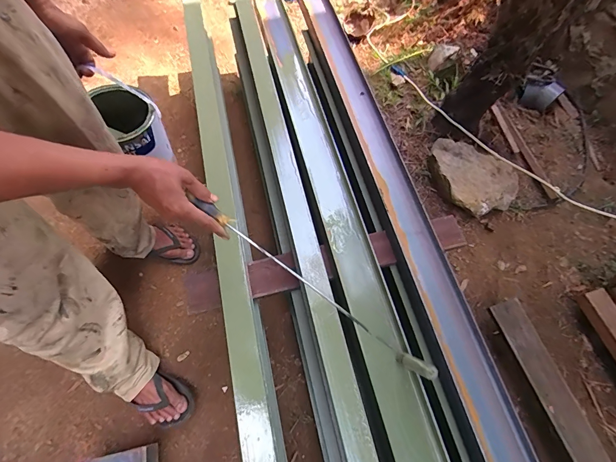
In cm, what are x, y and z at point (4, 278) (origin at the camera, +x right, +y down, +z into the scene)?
(-44.6, 6.9, 48.5)

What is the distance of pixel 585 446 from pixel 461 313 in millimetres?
466

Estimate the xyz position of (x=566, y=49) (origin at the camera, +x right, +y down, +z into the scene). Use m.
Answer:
(1.137, -0.799, 1.457)

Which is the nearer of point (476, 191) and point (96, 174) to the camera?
point (96, 174)

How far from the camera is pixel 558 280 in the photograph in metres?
1.11

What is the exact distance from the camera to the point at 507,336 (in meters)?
0.93

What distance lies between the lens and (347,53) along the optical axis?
1084 mm

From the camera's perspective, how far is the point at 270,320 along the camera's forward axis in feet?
3.24

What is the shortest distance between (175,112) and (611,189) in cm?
169.9

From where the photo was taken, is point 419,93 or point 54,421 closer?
point 54,421

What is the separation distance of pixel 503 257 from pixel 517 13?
0.74 meters

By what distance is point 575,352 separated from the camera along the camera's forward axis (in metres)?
1.02

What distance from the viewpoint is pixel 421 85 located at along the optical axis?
1401 mm

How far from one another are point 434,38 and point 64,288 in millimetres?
1704

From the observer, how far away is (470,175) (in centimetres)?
113.8

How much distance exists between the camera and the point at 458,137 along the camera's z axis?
1214 mm

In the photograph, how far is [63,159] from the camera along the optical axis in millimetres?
401

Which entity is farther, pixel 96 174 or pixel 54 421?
pixel 54 421

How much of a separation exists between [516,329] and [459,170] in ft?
1.76

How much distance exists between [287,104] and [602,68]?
1345mm

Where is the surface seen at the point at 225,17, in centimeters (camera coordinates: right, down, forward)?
(-39.0, -101.3, 157.1)

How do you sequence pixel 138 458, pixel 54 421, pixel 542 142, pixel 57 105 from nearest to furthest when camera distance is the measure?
pixel 57 105
pixel 138 458
pixel 54 421
pixel 542 142

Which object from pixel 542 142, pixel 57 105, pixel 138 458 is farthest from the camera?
pixel 542 142
